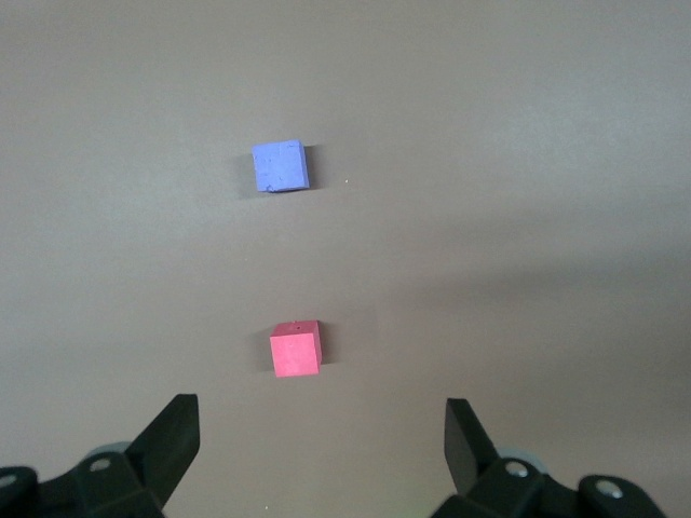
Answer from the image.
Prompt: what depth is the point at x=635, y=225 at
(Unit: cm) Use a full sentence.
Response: The z-distance from the camera to the point at x=635, y=225 is 59.2 centimetres.

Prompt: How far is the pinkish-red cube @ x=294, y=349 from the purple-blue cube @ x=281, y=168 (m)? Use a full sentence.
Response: The estimated distance from the purple-blue cube @ x=281, y=168 to the pinkish-red cube @ x=294, y=349 is 0.239 metres.

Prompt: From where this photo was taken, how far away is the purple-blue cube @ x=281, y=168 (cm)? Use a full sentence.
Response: The estimated depth of the purple-blue cube @ x=281, y=168 from the camera is 52.9 centimetres.

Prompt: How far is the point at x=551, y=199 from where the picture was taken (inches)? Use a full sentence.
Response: The estimated depth of the point at x=551, y=199 from the camera is 23.2 inches.

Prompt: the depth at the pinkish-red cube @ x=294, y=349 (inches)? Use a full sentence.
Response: The z-distance from the camera to the pinkish-red cube @ x=294, y=349 is 22.3 inches.

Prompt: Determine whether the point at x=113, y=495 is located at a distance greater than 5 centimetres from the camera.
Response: Yes.

